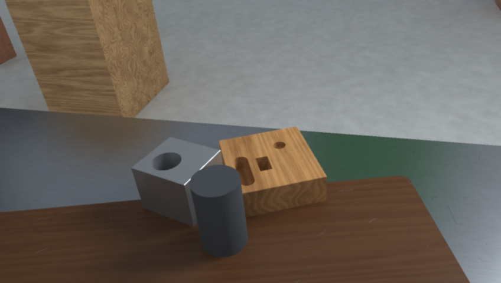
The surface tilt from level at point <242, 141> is 0°.
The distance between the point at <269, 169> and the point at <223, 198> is 0.10 metres.
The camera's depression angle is 33°.
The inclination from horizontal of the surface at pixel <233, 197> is 90°.
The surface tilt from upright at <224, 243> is 0°.
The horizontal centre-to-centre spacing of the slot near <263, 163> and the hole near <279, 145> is 0.04 metres.
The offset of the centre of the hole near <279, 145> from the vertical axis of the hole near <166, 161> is 0.12 metres.
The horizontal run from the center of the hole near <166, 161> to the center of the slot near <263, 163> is 0.10 metres.
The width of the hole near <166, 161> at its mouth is 0.03 metres.
